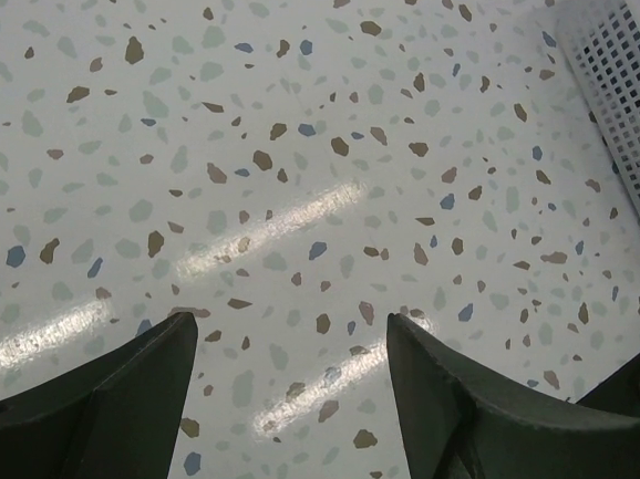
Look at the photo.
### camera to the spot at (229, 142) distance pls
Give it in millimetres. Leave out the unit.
360

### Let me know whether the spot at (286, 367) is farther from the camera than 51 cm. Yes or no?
no

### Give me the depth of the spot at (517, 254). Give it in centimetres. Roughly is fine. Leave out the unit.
41

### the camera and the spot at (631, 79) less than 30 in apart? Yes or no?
yes

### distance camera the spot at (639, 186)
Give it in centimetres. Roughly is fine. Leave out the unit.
44

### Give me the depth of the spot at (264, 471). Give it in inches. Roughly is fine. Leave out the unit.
12

